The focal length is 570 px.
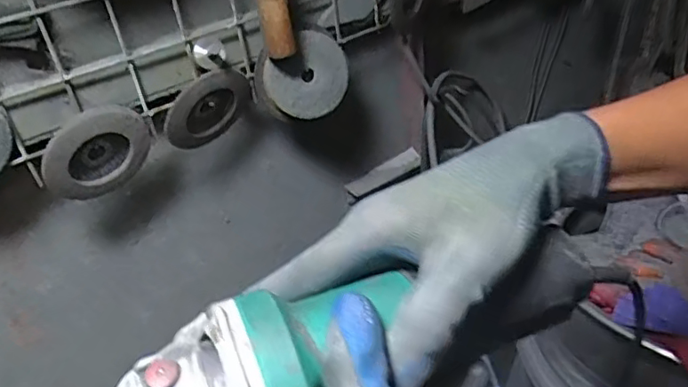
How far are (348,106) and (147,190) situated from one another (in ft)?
0.948

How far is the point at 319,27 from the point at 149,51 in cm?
17.3

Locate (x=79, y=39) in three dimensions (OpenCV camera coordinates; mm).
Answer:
(-224, -131, 483)

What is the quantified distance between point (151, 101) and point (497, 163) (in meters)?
0.357

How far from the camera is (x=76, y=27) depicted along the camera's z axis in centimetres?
47.6

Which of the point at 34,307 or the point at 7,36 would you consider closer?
the point at 7,36

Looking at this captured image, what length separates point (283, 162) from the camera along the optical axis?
694mm

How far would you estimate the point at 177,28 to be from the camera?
20.55 inches

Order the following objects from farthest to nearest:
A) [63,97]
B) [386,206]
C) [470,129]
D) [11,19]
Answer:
[470,129] > [63,97] > [11,19] > [386,206]

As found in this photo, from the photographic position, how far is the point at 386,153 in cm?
84.4

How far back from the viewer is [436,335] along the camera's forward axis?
0.256 m

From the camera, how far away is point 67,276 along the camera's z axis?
605mm

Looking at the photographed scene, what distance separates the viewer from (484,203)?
279mm

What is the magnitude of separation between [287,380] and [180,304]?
0.481 metres

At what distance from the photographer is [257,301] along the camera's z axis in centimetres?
27.3

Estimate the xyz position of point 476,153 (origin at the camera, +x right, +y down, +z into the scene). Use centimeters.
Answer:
(7.3, -2.2, 31.3)

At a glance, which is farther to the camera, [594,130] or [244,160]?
[244,160]

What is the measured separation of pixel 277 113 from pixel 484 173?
33.7cm

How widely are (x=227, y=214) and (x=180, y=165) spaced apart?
0.301 feet

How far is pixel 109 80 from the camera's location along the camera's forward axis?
502 millimetres

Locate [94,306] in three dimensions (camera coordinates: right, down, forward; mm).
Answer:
(-278, 127, 636)

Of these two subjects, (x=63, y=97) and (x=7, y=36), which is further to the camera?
(x=63, y=97)

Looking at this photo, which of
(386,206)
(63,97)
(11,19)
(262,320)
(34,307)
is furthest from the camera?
(34,307)
